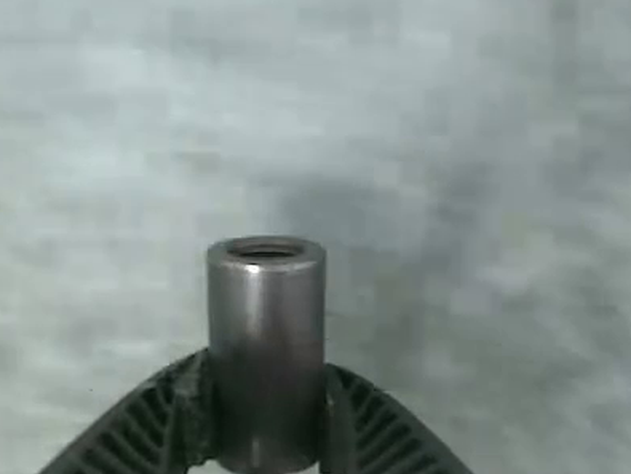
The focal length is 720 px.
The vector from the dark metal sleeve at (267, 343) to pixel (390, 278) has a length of 3.6 centimetres.
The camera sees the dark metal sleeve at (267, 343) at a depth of 10.9 centimetres.
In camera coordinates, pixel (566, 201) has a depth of 13.8 centimetres.
